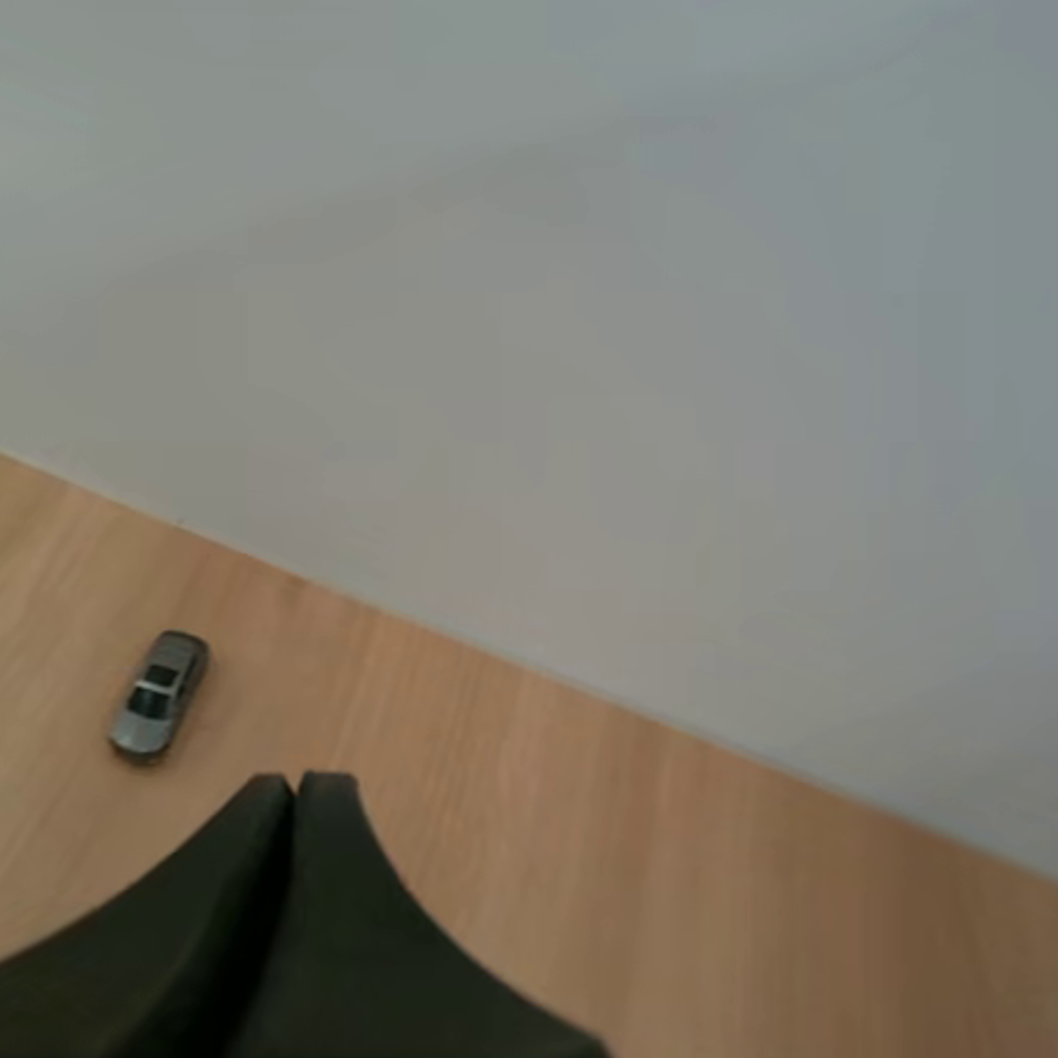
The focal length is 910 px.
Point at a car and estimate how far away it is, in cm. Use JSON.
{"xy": [150, 718], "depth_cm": 40.4}
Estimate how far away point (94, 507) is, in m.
0.489
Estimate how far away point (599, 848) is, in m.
0.436
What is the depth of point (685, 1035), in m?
0.391
